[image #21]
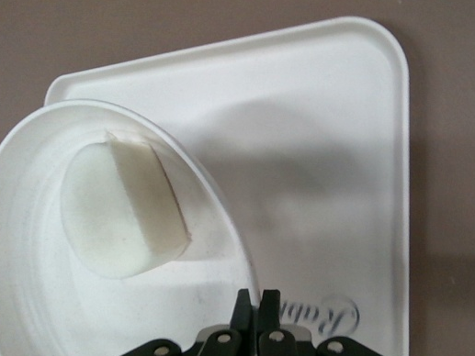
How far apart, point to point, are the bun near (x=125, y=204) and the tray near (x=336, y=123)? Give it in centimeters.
12.0

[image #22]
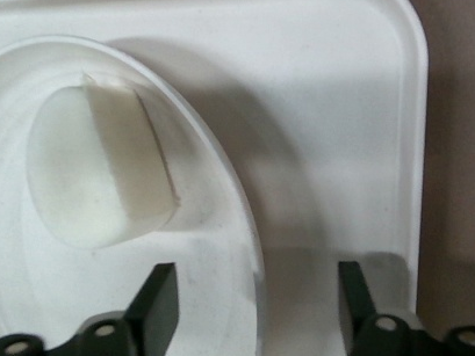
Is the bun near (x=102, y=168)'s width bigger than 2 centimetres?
yes

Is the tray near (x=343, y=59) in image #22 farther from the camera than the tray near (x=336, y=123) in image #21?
no

